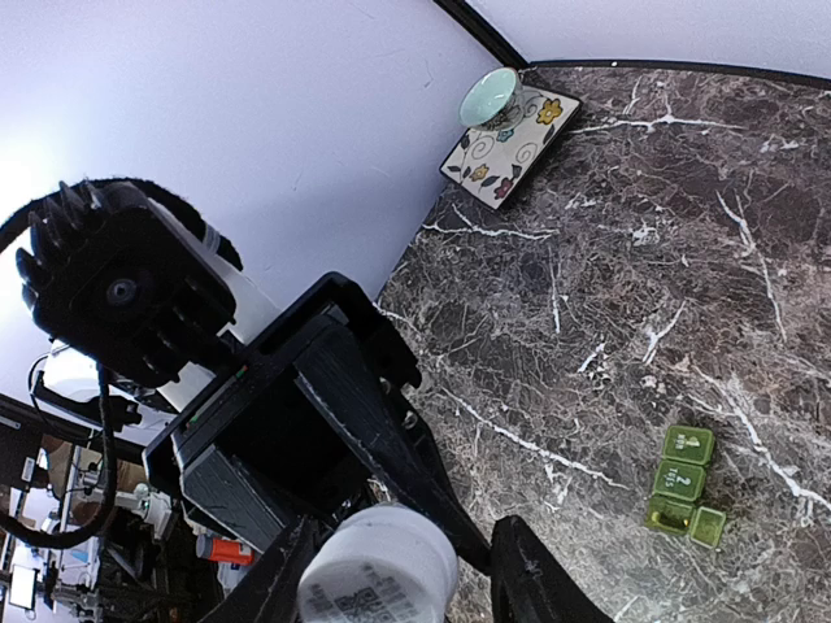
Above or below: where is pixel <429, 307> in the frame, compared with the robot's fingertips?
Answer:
Above
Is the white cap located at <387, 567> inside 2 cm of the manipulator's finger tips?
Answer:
Nope
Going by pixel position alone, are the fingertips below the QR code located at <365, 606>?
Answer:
Nope
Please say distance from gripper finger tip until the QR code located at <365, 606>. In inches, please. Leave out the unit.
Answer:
1.3
